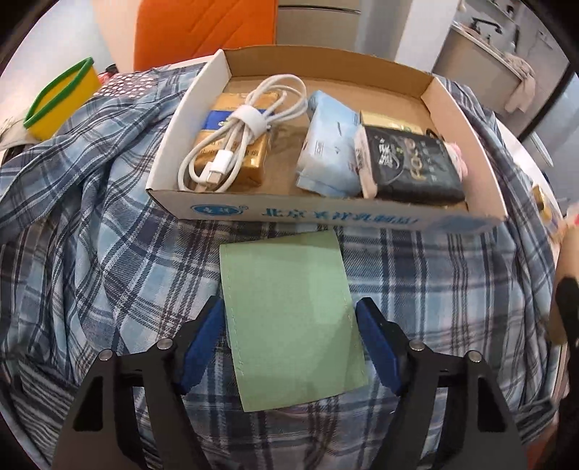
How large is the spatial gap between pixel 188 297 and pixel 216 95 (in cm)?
17.9

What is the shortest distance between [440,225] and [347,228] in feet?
0.226

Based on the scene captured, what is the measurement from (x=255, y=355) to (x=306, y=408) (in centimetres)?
4.3

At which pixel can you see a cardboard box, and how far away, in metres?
[325,214], 0.123 metres

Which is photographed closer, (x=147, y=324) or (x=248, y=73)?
(x=147, y=324)

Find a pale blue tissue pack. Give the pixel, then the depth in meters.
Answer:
(329, 152), 0.113 meters

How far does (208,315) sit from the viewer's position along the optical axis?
3.65 inches

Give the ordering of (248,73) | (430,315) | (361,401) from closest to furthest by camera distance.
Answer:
1. (361,401)
2. (430,315)
3. (248,73)

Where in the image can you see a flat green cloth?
(289, 318)

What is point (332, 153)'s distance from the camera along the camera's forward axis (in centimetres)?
11.4

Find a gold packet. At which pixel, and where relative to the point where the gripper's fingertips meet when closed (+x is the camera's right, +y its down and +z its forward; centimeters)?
[235,144], offset (-3.2, -9.3, -0.8)

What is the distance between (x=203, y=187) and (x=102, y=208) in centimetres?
10.1

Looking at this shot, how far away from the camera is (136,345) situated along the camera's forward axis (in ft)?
0.326

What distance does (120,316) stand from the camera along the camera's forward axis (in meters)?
0.101

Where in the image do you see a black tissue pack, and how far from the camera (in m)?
[413, 165], 0.098 m

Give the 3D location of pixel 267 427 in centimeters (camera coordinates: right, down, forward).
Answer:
(-1.2, 11.1, 9.7)

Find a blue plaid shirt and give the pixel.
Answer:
(94, 253)

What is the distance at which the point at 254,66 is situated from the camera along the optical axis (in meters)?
0.184

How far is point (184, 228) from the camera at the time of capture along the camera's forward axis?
0.453 ft

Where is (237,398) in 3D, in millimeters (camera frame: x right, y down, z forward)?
(-30, 92, 104)

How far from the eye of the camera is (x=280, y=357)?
4.19 inches

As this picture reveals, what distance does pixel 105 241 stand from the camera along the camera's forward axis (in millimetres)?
118

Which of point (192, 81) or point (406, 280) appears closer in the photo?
point (406, 280)
